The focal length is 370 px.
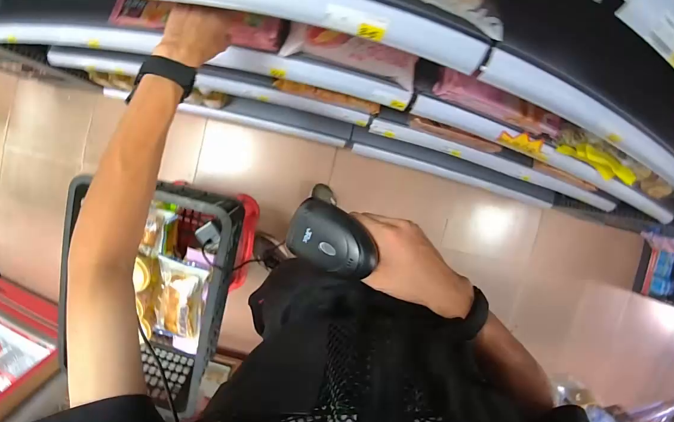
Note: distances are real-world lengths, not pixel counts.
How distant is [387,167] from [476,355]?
1.180m

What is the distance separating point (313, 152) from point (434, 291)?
3.533ft

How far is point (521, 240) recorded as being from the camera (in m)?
1.538

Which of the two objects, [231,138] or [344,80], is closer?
[344,80]

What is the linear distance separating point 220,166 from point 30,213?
37.54 inches

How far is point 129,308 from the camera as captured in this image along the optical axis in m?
0.264

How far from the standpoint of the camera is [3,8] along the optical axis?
420mm

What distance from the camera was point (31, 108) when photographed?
3.926 ft

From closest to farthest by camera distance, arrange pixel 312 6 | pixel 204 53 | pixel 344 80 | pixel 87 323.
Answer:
pixel 87 323, pixel 312 6, pixel 204 53, pixel 344 80

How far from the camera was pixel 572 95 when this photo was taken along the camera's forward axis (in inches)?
13.46

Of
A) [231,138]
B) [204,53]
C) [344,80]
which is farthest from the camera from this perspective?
[231,138]

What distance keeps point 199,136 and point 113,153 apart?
3.509 ft

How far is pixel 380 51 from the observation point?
49.6 cm

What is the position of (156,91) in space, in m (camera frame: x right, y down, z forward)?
(-0.172, -0.116, 0.310)

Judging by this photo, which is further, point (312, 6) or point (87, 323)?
point (312, 6)

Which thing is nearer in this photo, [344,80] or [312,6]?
[312,6]

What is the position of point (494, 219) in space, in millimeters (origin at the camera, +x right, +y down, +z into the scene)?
(727, 47, 1572)

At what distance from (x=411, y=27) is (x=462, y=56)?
6.1 centimetres

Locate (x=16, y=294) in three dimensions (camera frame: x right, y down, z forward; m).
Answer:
(-1.417, 0.416, 1.157)

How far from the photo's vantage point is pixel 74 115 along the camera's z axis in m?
1.250

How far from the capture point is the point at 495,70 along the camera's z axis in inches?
13.39

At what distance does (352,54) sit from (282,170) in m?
0.923

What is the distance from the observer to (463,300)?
0.356 metres
